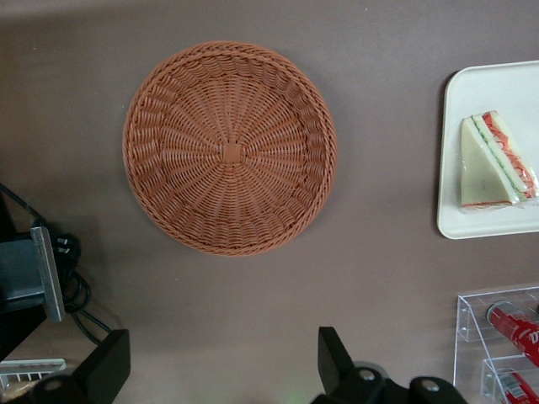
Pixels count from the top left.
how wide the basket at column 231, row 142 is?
My estimate is 28.8 centimeters.

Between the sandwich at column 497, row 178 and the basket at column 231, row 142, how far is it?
My estimate is 36.9 centimeters.

